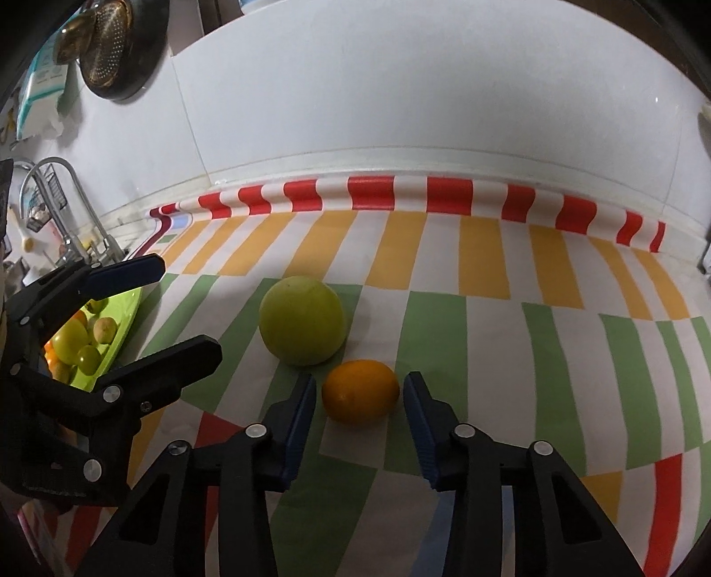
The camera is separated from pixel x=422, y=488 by 10.0cm.
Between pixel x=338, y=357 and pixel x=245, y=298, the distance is 9.7cm.
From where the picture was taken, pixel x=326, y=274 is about 20.8cm away.
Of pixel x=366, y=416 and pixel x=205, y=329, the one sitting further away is pixel x=205, y=329.
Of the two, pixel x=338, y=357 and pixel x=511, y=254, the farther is pixel x=511, y=254.
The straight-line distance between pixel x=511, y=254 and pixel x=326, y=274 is 15.1cm.
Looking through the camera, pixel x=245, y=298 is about 20.2cm away.
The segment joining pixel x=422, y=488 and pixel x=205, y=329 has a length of 18.1cm.
